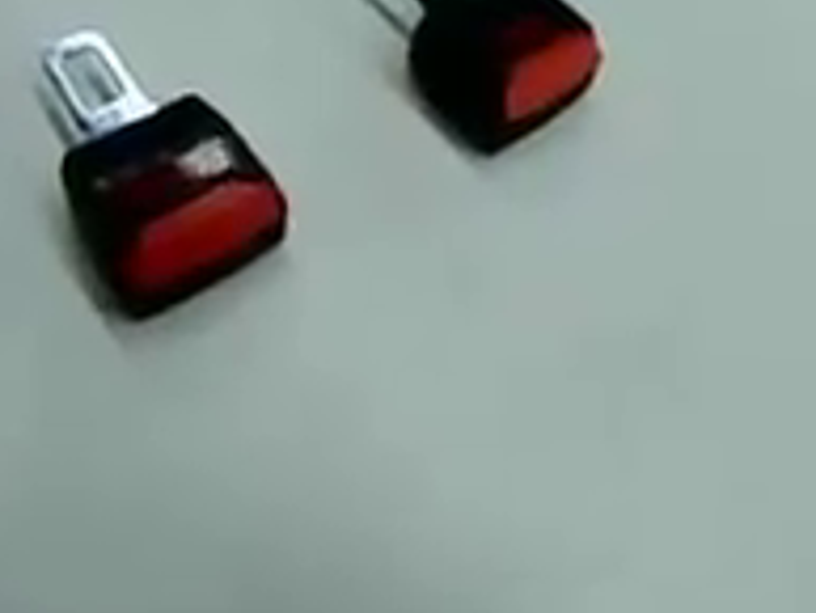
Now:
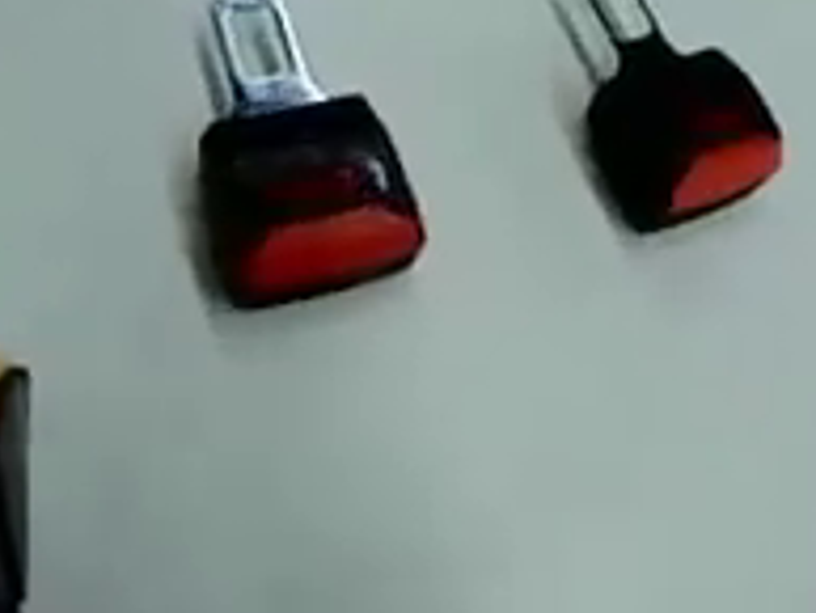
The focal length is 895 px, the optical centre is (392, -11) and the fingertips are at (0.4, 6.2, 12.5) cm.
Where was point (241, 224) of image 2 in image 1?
[115, 235]
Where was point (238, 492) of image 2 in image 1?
[181, 480]
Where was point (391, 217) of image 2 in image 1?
[247, 188]
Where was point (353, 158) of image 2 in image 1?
[200, 150]
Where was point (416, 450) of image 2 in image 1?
[334, 398]
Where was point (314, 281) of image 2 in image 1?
[196, 271]
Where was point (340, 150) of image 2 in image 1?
[187, 147]
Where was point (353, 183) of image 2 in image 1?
[205, 171]
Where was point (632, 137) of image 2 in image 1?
[453, 71]
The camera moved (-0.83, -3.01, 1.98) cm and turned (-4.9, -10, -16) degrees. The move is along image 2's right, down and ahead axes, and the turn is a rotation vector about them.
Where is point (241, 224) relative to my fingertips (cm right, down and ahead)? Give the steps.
In image 1: (115, 235)
Lens distortion: noticeable, but triangulation still works here
Without the rotation = (115, 235) rotated by (4.9, 10, 16) degrees = (237, 87)
Disparity in y = 87 - 224 = -137 px
Pixels from centre = 87 - (-11) = 98 px
Depth = (focal length * move down - pixels from centre * move ahead) / disparity = (895 * (-3.01) - 98 * 1.98) / (-137) = (-2693.95 - 194.04) / (-137) = -2887.99 / (-137) = 21.1 cm
Right of the camera ~ -3.7 cm
Down from the camera ~ 5.7 cm
Offset = (right, down, depth) - fingertips = (-3.7, 5.7, 21.1) - (0.4, 6.2, 12.5) = (-4.1, -0.5, 8.6) cm
If I closed now, would that point be between the fingertips? no
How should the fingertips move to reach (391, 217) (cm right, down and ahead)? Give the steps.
In image 1: (247, 188)
Lens distortion: small
Without the rotation = (247, 188) rotated by (4.9, 10, 16) degrees = (366, 82)
Disparity in y = 82 - 217 = -135 px
Pixels from centre = 82 - (-11) = 93 px
Depth = (focal length * move down - pixels from centre * move ahead) / disparity = (895 * (-3.01) - 93 * 1.98) / (-135) = (-2693.95 - 184.14) / (-135) = -2878.09 / (-135) = 21.3 cm
Right of the camera ~ 0.0 cm
Down from the camera ~ 5.6 cm
Offset = (right, down, depth) - fingertips = (0.0, 5.6, 21.3) - (0.4, 6.2, 12.5) = (-0.4, -0.6, 8.8) cm
If I closed now, would that point be between the fingertips? no
